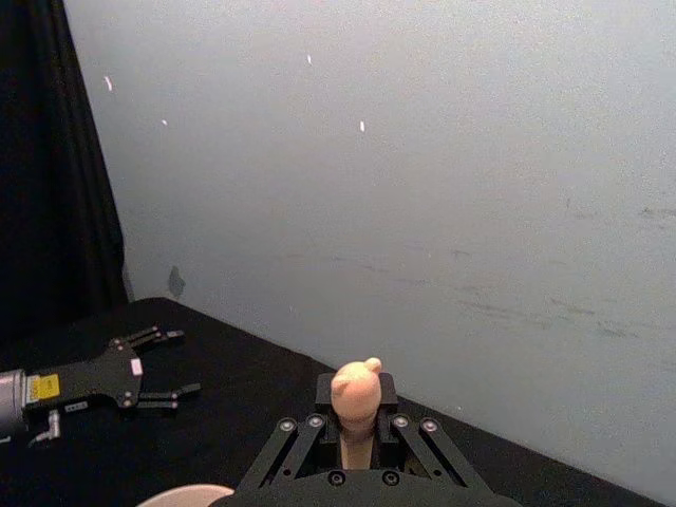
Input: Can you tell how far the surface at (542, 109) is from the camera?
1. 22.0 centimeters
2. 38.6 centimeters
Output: 2
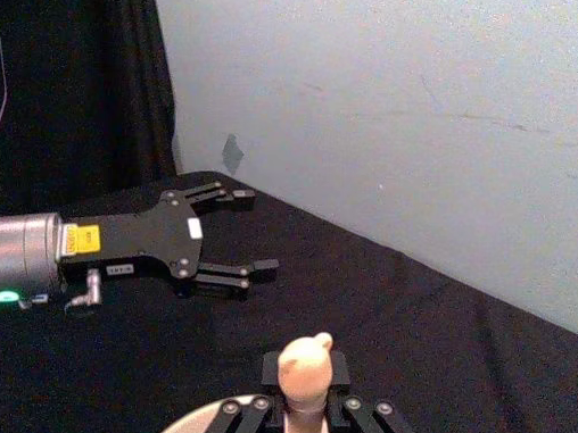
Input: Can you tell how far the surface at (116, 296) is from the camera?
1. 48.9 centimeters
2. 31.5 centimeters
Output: 1
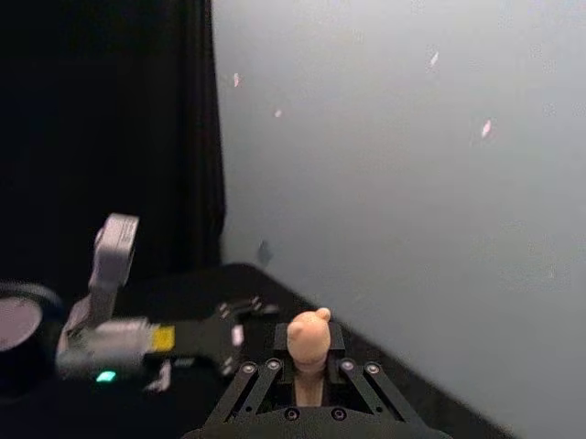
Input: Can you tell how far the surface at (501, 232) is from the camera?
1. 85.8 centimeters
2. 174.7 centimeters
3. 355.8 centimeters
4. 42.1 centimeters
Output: 4
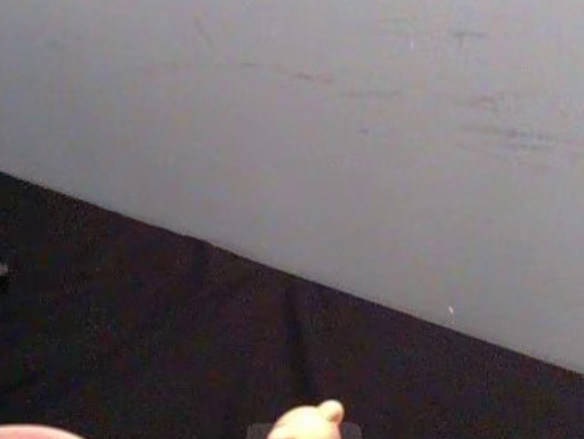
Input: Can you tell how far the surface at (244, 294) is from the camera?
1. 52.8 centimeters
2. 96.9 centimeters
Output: 1
